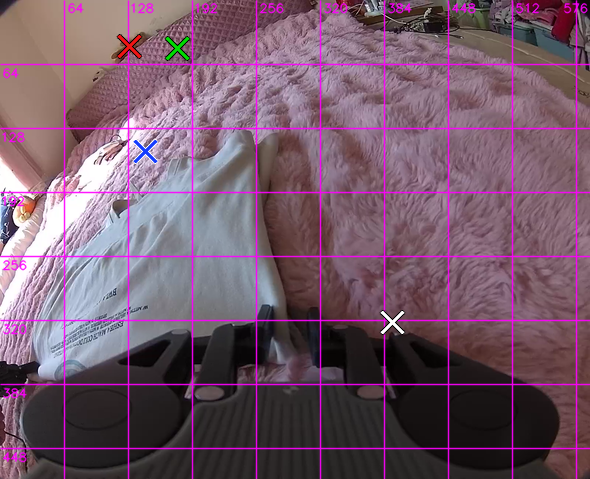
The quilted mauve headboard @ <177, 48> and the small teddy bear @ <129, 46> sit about 0.503 m from each other.
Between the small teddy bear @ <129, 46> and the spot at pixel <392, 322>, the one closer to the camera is the spot at pixel <392, 322>.
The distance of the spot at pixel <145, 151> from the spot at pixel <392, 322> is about 0.825 m.
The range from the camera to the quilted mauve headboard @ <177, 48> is 1.316 m.
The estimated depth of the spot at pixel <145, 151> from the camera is 0.706 m.
